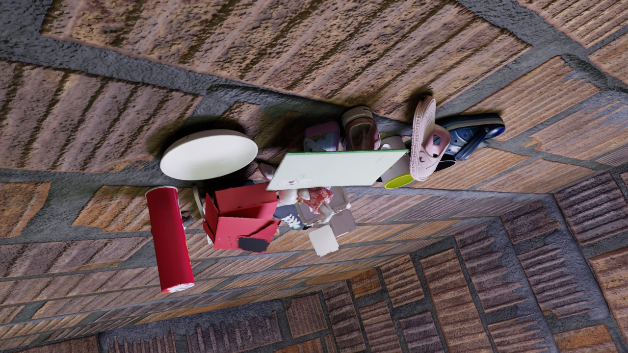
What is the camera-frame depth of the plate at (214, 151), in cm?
85.4
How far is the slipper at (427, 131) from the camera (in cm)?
98.2
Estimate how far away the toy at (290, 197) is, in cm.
104.2
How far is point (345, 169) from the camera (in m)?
0.92
